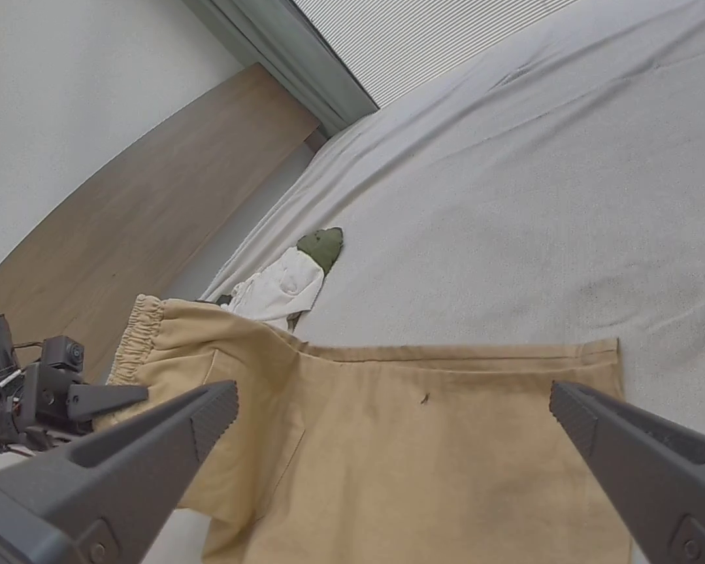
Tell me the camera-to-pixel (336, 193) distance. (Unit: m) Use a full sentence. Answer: The distance from the camera to pixel (336, 193) is 0.739 metres.
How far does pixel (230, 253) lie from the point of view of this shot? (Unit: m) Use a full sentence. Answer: Pixel (230, 253) lies at roughly 1.101 metres from the camera.
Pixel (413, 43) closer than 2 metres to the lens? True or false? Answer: True
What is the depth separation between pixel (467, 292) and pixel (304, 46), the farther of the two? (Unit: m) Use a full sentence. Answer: Pixel (304, 46) is more remote from the camera than pixel (467, 292) by 0.808 metres.
